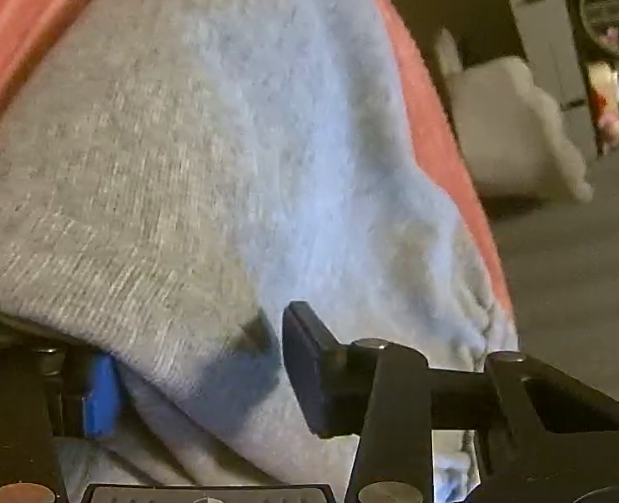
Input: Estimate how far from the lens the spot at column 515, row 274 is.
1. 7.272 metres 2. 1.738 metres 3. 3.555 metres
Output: 2
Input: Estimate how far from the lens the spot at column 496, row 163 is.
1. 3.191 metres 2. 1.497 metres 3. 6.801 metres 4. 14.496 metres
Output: 2
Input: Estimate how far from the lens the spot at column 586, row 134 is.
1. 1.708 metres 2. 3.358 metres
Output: 1
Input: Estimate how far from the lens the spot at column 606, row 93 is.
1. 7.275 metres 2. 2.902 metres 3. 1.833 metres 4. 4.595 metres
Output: 3
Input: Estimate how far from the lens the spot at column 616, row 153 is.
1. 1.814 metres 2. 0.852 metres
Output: 1
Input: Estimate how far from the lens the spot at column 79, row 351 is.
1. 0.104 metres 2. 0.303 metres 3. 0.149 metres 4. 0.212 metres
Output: 1
